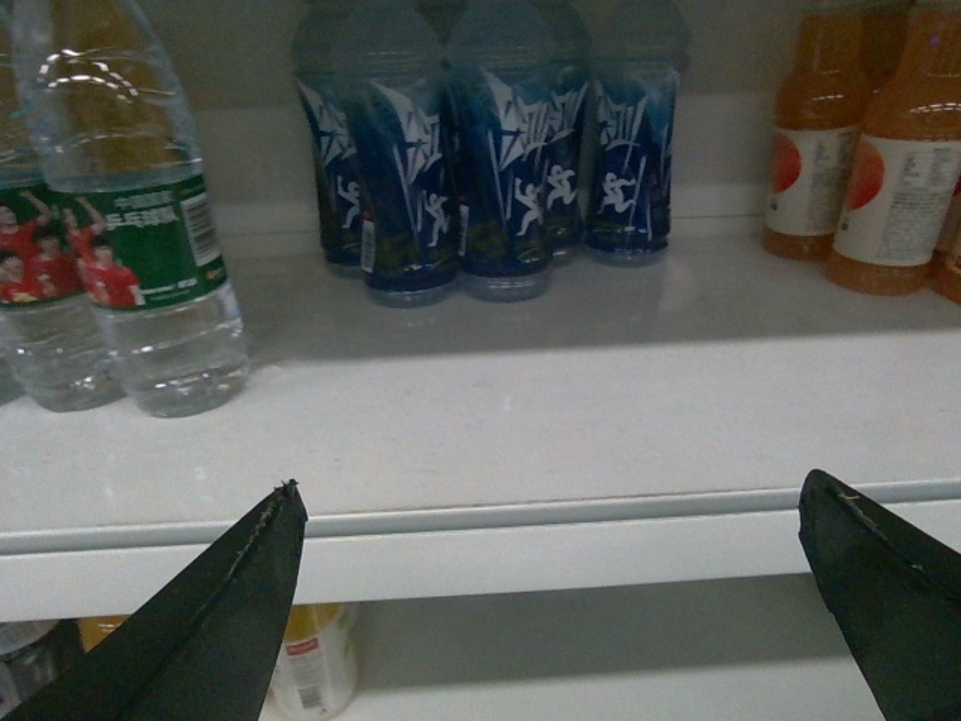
**Sideways and up-down adjustment to point the claw at the white label at pixel (308, 661)?**
left: 5.6 in, down: 12.9 in

**Camera-to-white label at pixel (308, 661) range?**
17.1 in

